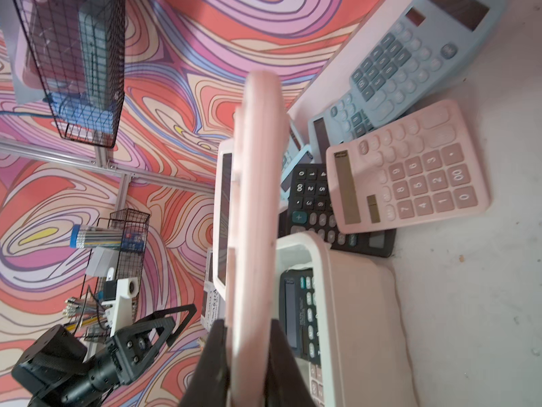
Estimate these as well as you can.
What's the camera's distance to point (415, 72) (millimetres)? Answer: 294
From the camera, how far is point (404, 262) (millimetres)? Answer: 295
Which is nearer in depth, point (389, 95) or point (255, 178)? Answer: point (255, 178)
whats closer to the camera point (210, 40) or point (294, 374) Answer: point (294, 374)
